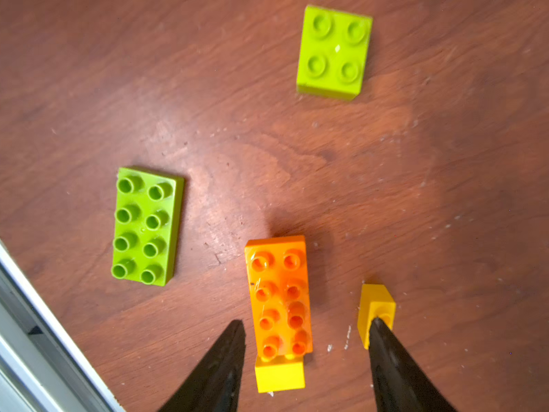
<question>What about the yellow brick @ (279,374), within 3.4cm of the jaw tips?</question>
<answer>no</answer>
